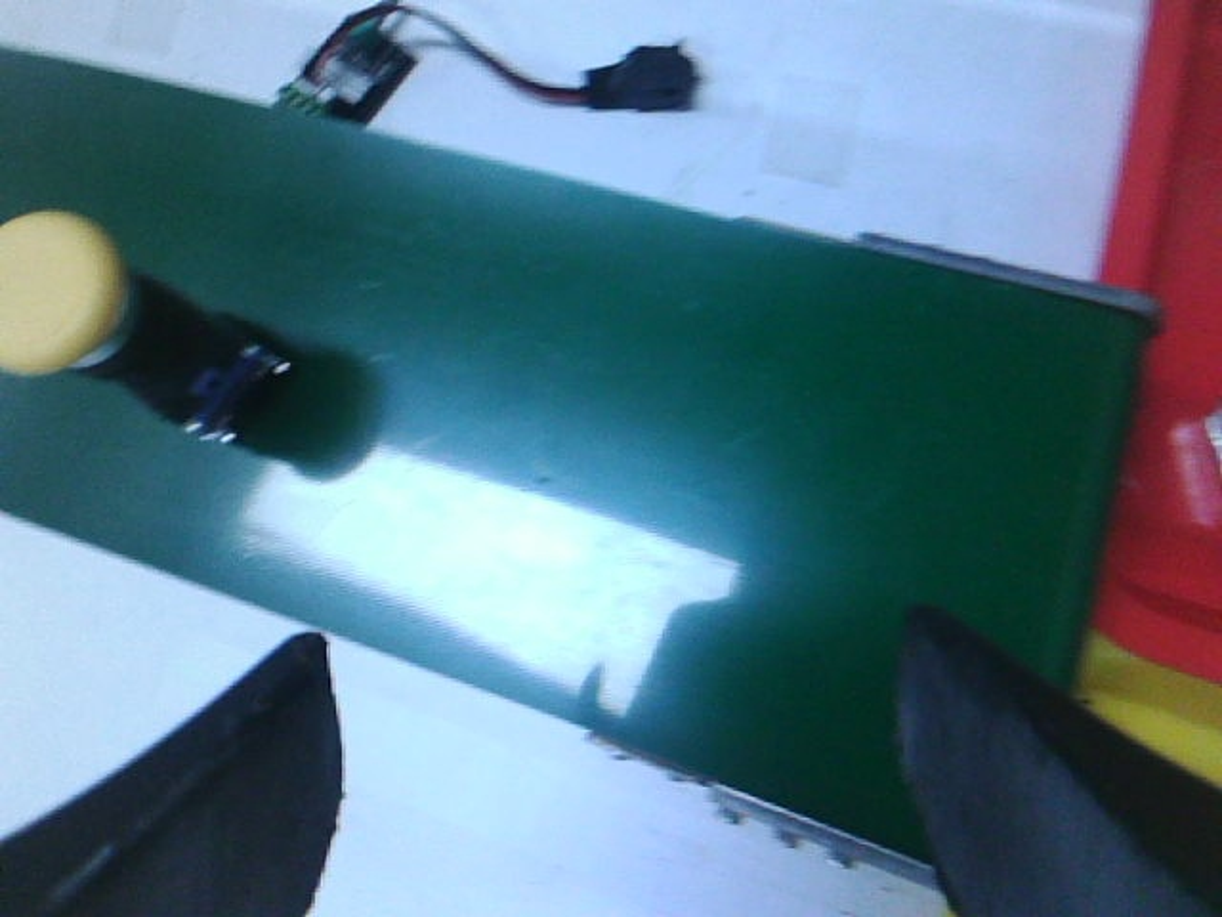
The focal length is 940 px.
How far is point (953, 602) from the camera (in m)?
0.24
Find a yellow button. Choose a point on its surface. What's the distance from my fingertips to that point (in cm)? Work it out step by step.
Where the fingertips would meet: at (628, 694), depth ≈ 11.7 cm
Yellow button: at (62, 266), depth ≈ 19.9 cm
Forward = object depth − fingertip depth = 19.9 − 11.7 = 8.2 cm
Right of the fingertips ≈ -11.7 cm
Down from the fingertips ≈ -6.8 cm
Distance = √(forward² + right² + down²) = √(8.2² + (-11.7)² + (-6.8)²) = 15.8 cm
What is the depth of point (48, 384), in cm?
28.3
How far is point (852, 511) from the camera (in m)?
0.24
